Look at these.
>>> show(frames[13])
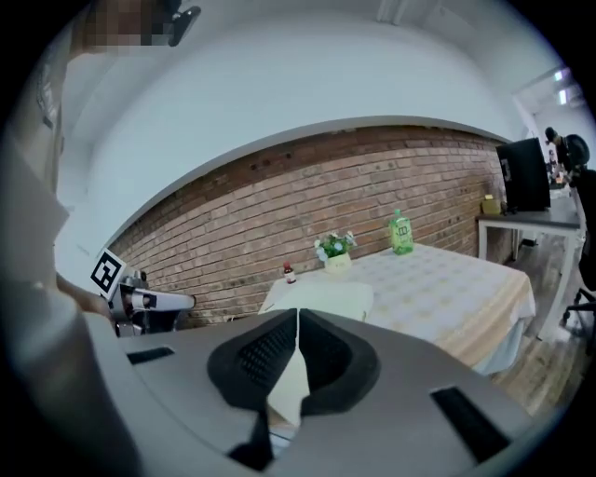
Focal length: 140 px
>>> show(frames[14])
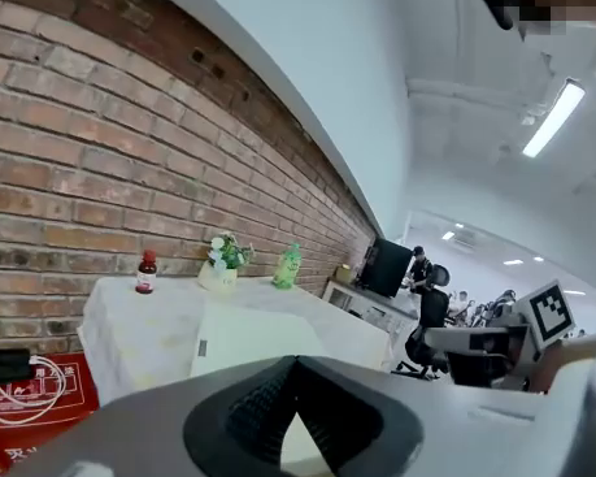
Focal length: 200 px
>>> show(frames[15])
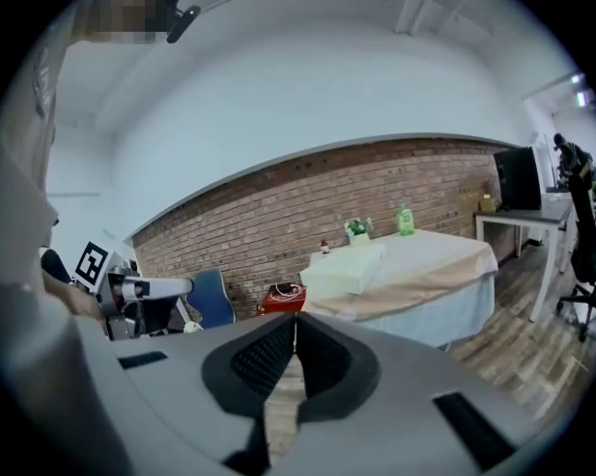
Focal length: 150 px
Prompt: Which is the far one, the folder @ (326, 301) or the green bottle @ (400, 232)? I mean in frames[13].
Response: green bottle

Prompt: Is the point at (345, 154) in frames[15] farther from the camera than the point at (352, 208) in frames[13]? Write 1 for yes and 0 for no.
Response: 1

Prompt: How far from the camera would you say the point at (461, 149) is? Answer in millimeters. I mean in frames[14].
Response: 2574

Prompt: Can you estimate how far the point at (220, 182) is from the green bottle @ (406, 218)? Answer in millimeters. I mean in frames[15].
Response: 1277

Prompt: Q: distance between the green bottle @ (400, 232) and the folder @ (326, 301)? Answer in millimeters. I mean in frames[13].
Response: 478

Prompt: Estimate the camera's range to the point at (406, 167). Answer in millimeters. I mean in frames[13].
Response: 645

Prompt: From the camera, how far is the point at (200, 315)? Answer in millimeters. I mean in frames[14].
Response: 411

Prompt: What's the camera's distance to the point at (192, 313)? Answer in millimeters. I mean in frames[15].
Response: 1251

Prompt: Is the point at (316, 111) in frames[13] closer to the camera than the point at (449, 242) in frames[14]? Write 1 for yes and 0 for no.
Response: 1

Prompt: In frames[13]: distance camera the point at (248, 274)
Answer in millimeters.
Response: 749

